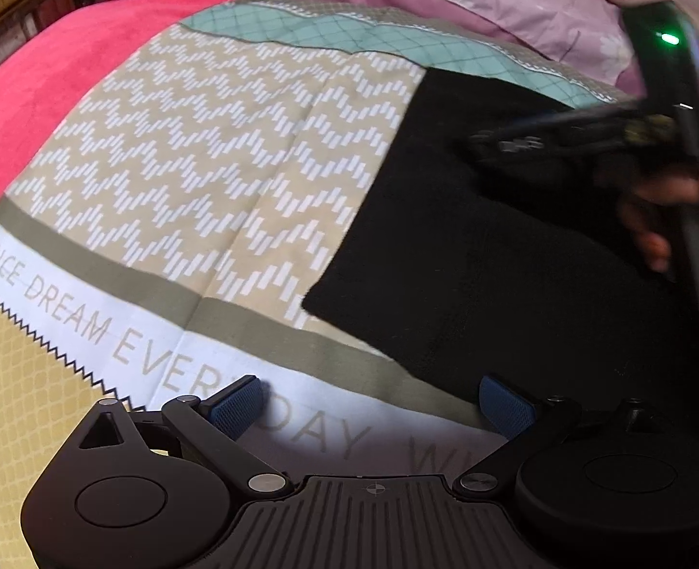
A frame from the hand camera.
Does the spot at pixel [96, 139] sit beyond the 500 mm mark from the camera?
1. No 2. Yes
1
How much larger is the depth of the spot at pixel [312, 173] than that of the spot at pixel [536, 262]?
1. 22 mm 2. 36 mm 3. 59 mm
2
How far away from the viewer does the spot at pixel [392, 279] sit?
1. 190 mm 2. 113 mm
1
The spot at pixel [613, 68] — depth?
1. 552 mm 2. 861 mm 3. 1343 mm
1
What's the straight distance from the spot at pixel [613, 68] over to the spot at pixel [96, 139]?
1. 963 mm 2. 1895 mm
1
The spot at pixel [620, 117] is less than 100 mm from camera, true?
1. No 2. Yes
1
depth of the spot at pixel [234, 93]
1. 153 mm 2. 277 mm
2
